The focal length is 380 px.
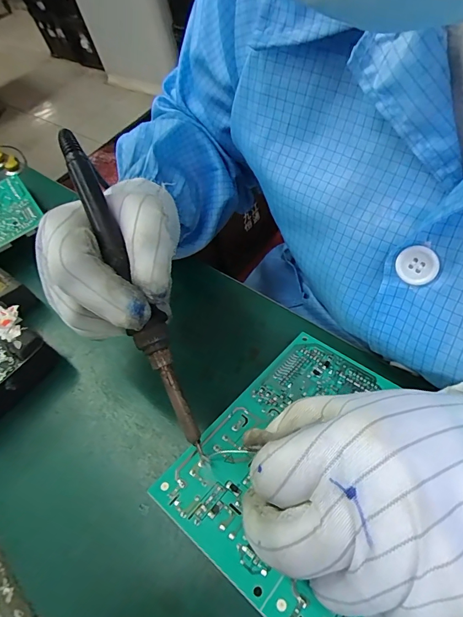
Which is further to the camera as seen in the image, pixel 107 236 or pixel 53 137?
pixel 53 137

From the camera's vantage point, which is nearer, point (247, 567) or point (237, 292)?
point (247, 567)

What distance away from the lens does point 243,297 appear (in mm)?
318

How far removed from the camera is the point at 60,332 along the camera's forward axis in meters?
0.323

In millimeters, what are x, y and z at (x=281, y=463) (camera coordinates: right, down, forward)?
(20, 61, 151)

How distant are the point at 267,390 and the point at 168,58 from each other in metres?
2.269

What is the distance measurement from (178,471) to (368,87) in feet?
0.706

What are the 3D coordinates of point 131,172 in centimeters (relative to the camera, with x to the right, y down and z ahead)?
(-7.6, -10.3, 29.1)

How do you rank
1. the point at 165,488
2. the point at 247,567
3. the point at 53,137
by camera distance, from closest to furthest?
the point at 247,567
the point at 165,488
the point at 53,137

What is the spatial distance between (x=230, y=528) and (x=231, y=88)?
0.301m

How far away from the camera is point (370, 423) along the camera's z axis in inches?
5.74

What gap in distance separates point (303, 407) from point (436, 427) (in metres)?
0.060

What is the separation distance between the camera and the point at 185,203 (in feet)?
1.020

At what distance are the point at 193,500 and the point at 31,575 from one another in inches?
5.20

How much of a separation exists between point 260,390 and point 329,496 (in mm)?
103

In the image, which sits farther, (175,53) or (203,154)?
(175,53)

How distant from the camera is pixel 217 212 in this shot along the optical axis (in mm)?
329

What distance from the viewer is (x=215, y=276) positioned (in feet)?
1.081

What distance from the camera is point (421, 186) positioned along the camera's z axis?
19.5 centimetres

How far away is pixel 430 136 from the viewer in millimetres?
176

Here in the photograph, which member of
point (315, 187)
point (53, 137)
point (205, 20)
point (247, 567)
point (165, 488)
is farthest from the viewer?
point (53, 137)

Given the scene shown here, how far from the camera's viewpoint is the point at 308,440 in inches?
5.99

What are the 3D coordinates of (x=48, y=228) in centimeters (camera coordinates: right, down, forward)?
(-9.8, -4.3, 20.4)
